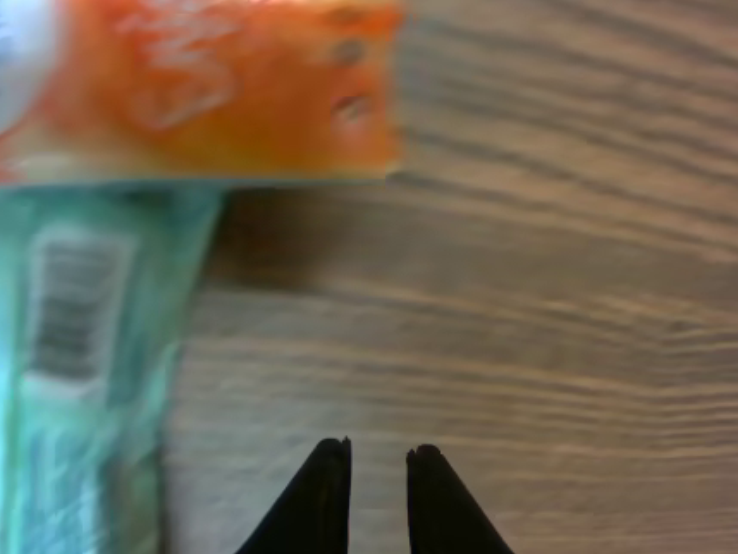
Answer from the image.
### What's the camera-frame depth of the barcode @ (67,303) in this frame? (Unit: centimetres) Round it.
10 centimetres, roughly.

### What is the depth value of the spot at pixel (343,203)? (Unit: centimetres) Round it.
The camera is 12 centimetres from the spot at pixel (343,203).

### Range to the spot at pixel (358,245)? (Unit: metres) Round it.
Its depth is about 0.12 metres.

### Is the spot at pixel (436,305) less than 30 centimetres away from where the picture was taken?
Yes.

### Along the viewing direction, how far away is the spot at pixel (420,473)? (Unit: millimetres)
Its depth is about 79 millimetres.

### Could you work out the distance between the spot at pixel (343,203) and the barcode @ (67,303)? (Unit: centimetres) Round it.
Roughly 6 centimetres in a straight line.

